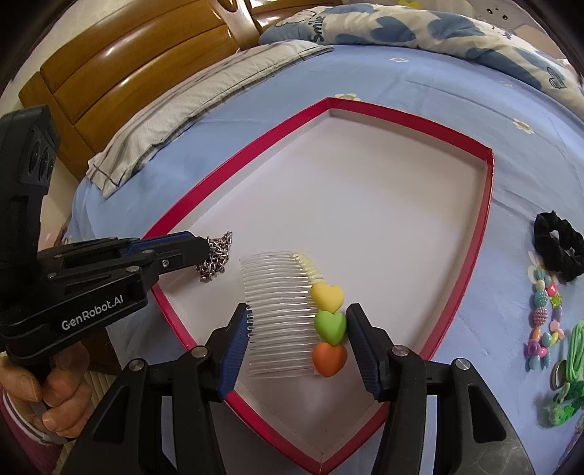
### Who is nearer to the camera, the surface at (261, 375) or the surface at (129, 202)?
surface at (261, 375)

### Give me the range from the camera to the surface at (346, 223). In millimeters, please. Roughly is fine. Leave out the unit.
163

### How far is the surface at (388, 290) from me, looking through this camera? In millimeters, please. Roughly is fine. Leave out the unit.
130

